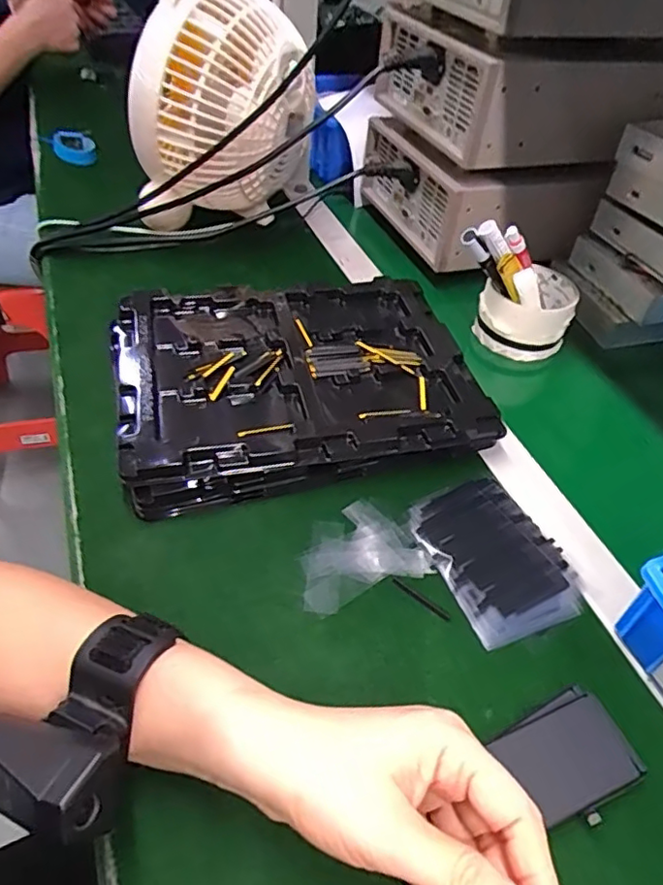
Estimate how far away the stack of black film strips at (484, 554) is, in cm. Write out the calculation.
Endpoints: (451, 488), (542, 631)
True span ≈ 11.2 cm
Span in pixels = √((542 - 451)² + (631 - 488)²) = 169 px
Focal length ≈ 590 px
Distance from the camera = focal length × true span / span in pixels = 590 × 11.2 / 169 = 39.1 cm
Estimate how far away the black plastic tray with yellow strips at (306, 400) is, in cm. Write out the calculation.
Endpoints: (120, 479), (492, 400)
True span ≈ 29.9 cm
Span in pixels = √((492 - 120)² + (479 - 400)²) = 380 px
Distance from the camera = focal length × true span / span in pixels = 590 × 29.9 / 380 = 46.4 cm
